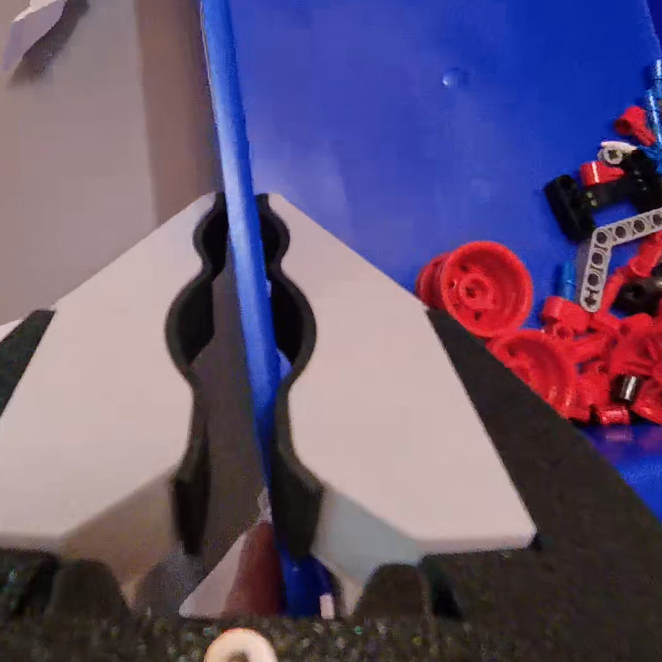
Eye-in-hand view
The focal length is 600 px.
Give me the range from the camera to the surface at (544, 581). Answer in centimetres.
It's 6.8 cm away.
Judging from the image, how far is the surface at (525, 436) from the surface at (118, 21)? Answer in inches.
I'd say 7.9 in.
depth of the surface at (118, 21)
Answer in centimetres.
Depth: 19.8 cm.
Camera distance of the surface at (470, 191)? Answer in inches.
I'd estimate 8.8 in.
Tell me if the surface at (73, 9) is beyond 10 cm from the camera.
Yes
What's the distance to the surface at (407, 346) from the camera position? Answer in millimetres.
The depth is 93 mm.
